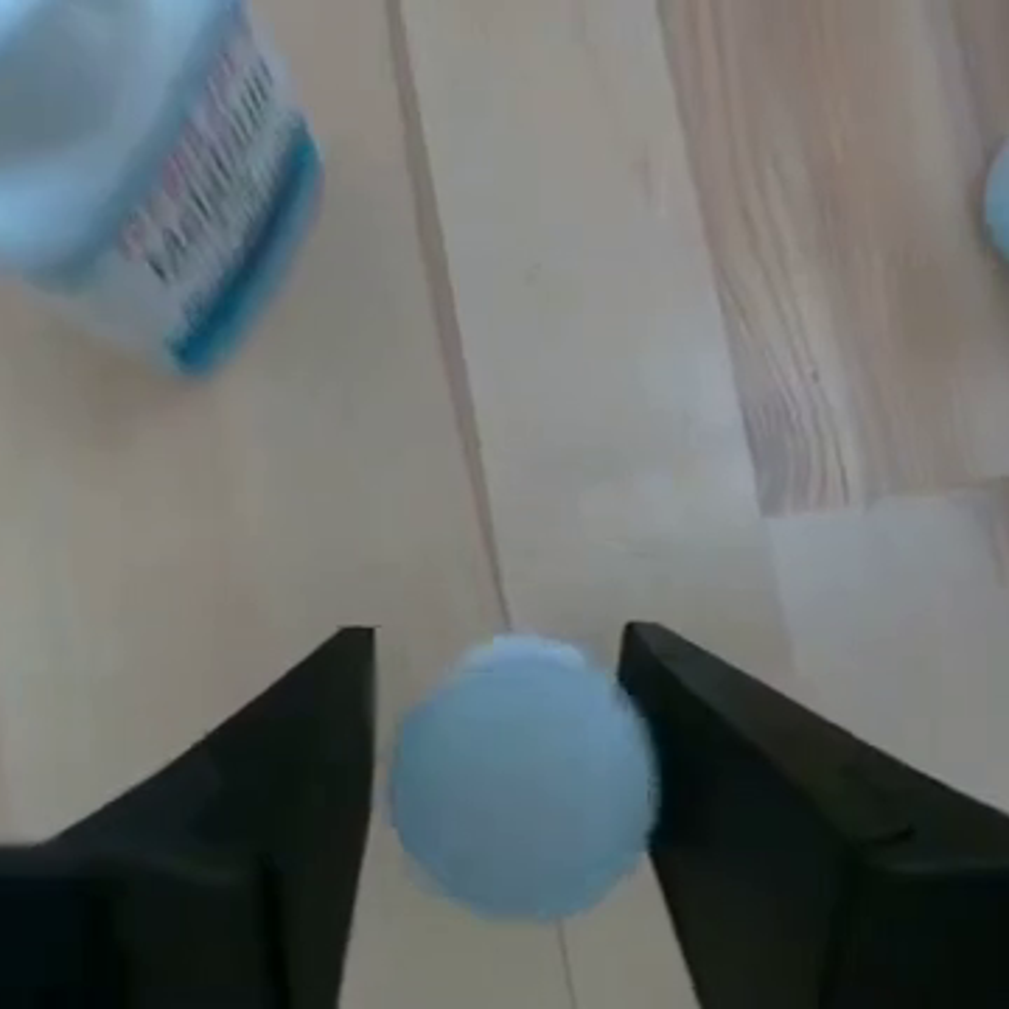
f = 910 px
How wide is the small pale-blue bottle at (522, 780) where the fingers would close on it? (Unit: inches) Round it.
1 inch.
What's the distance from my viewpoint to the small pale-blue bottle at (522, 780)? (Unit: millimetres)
88 millimetres.
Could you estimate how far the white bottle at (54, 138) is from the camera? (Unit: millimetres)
94 millimetres.
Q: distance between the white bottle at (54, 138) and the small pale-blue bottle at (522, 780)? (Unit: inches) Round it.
3 inches.
